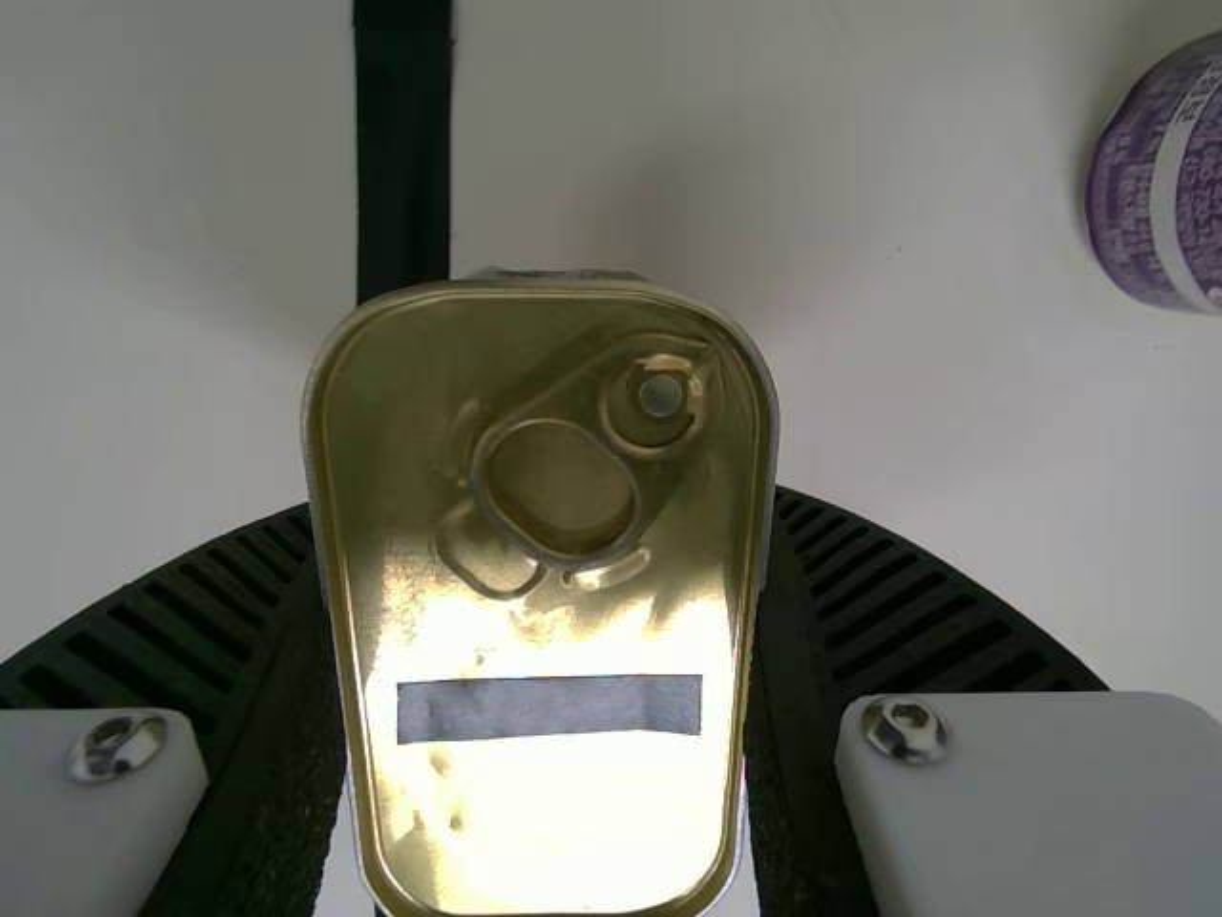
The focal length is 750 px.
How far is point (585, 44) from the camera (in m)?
0.148
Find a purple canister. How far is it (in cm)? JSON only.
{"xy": [1156, 167], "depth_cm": 14.3}
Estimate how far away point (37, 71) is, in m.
0.143
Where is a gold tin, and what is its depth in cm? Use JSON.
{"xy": [541, 453], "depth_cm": 8.5}
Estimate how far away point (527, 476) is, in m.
0.086
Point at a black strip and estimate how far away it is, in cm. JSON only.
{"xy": [478, 707], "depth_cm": 9.2}
